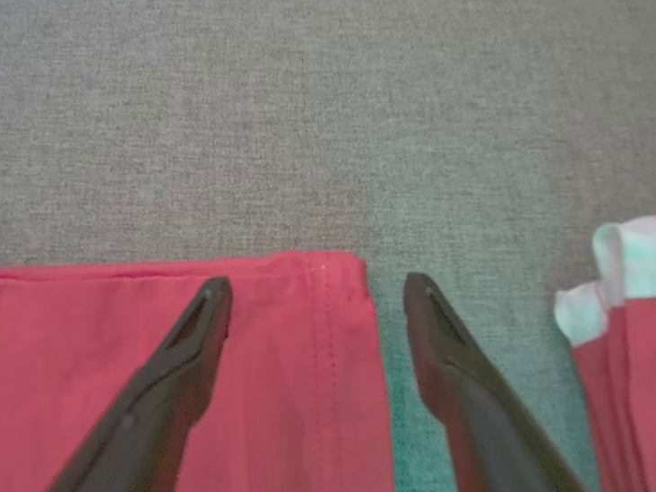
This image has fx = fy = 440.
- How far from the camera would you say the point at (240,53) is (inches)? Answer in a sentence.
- The point at (240,53) lies at roughly 5.5 inches from the camera.
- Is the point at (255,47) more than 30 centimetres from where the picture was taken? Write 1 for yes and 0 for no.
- 0
